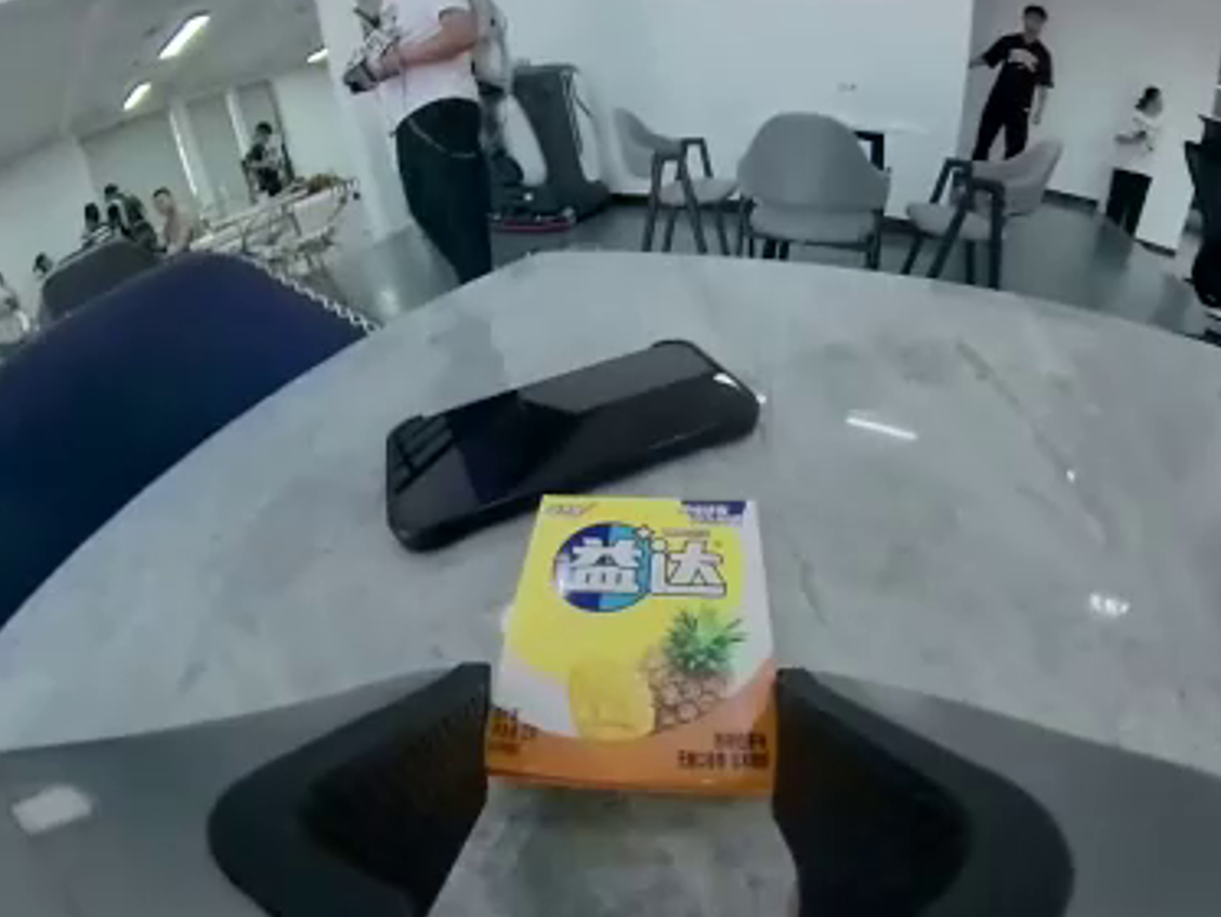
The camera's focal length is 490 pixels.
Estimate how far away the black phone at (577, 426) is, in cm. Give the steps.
True span ≈ 15.2 cm
Edge pixels: (384, 497), (729, 372)
Span in the image = √((729 - 384)² + (497 - 372)²) = 367 px
Depth = focal length · true span / span in the image = 490 · 15.2 / 367 = 20.3 cm
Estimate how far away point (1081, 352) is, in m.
0.24
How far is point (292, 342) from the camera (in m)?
0.29
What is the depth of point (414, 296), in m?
2.55
